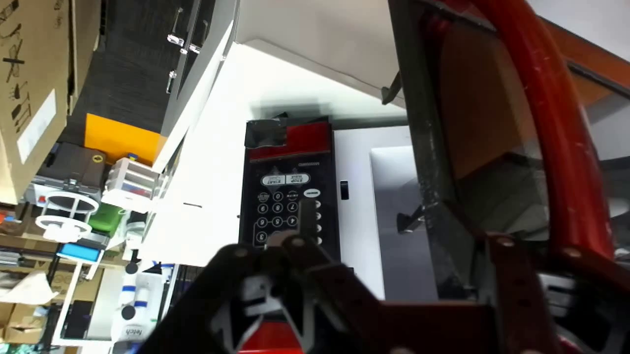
depth of the control panel seen at (291, 167)
Answer in a sentence. The depth of the control panel seen at (291, 167) is 38.2 cm.
How far back from the lens is pixel (344, 64)? Answer in a sentence. The distance between the camera and pixel (344, 64) comes out to 41.7 cm.
I'd like to know the distance between pixel (129, 205) and the control panel seen at (291, 167). Answer in a sentence. The control panel seen at (291, 167) lies at a distance from pixel (129, 205) of about 339.6 cm.
How much distance separates the camera from pixel (38, 69)? Answer in a sentence. Pixel (38, 69) has a depth from the camera of 109.7 cm.
what's the gap in depth from pixel (213, 330) to pixel (464, 53)
Answer in a sentence. Pixel (464, 53) sits deeper in the scene than pixel (213, 330), by 10.4 cm.
I want to know how far pixel (144, 117) is from the camera. Answer in a sentence. The camera is separated from pixel (144, 117) by 249.7 cm.
